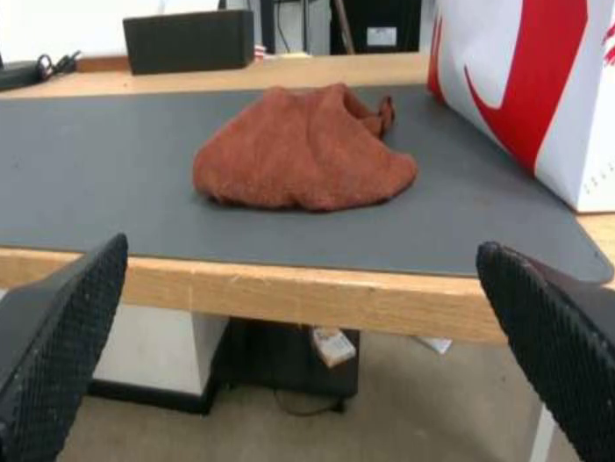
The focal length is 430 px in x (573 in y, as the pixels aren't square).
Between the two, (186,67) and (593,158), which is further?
(186,67)

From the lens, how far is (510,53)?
324 mm

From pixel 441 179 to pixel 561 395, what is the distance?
0.786 ft

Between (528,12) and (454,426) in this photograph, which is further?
(454,426)

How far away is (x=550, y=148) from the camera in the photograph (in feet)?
0.958

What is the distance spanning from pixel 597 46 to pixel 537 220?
0.257ft

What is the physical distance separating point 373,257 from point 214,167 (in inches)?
4.78

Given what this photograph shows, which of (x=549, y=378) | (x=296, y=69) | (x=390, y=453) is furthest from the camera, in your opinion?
(x=390, y=453)

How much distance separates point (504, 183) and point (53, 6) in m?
1.002

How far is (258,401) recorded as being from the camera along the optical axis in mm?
1220

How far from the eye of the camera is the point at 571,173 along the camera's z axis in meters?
0.278

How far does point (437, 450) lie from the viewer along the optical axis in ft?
3.593

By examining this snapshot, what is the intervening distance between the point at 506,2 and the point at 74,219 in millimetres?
336

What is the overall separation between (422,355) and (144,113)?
3.485 ft

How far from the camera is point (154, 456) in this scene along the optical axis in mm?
1090

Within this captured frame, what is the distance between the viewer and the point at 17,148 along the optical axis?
434 mm

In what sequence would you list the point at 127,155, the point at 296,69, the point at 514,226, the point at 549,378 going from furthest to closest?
the point at 296,69, the point at 127,155, the point at 514,226, the point at 549,378

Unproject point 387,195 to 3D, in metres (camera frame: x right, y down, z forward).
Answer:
(0.052, -0.017, 0.291)

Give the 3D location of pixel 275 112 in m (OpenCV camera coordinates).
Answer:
(-0.025, -0.067, 0.326)

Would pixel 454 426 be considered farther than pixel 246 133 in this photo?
Yes

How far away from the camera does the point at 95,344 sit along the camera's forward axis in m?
0.099

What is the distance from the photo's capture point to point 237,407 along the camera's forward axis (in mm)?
1206

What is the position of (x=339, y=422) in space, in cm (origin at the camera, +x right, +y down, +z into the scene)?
(8.2, 39.0, 116.0)
